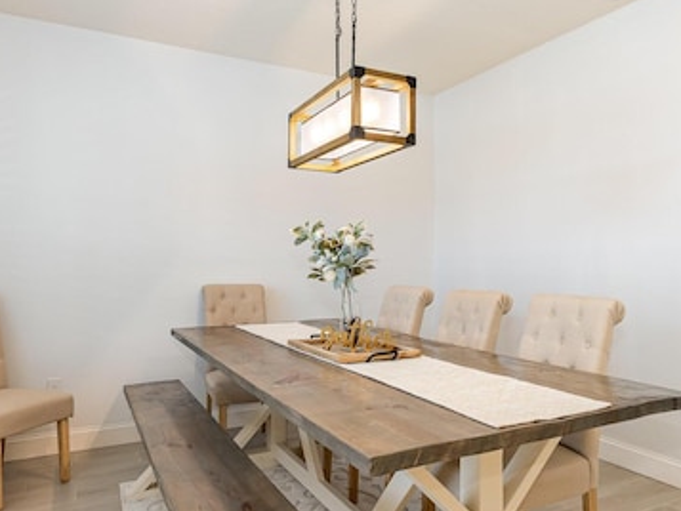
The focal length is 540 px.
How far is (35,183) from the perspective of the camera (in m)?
3.38

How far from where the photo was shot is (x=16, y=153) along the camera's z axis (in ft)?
11.0

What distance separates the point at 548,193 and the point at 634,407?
7.68 ft

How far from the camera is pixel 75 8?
323cm

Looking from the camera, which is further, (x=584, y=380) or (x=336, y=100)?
(x=336, y=100)

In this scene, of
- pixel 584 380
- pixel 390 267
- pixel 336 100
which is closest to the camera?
pixel 584 380

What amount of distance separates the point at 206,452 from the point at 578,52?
3112 millimetres

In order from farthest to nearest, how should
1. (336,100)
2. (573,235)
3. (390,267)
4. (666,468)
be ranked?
(390,267) → (573,235) → (666,468) → (336,100)

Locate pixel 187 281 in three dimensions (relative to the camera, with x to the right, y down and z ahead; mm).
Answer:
(-1014, 176, 3745)

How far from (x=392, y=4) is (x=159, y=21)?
141 centimetres

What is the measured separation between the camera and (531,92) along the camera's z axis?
3.72 m

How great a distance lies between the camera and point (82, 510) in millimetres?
2574

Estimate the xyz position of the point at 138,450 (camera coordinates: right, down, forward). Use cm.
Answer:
(-121, 119, 336)

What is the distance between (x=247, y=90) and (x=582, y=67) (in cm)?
227

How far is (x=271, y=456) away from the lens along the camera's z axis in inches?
119

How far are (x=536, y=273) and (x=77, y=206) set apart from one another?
298cm

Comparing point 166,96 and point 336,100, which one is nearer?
point 336,100

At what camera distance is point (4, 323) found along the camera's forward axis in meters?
3.30

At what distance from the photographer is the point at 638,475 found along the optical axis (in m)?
2.85

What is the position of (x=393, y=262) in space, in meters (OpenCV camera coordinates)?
(0.46, 0.06, 4.49)

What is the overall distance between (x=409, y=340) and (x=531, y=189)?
1674 millimetres

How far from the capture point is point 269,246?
4003mm
